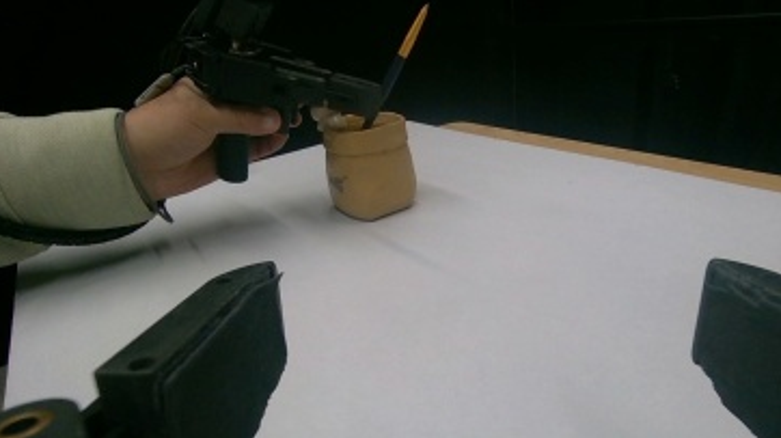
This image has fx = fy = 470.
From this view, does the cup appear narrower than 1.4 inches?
No.

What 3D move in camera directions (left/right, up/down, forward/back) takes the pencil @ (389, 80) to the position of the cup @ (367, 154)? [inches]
Left 0.7 inches / down 2.2 inches / forward 0.3 inches.

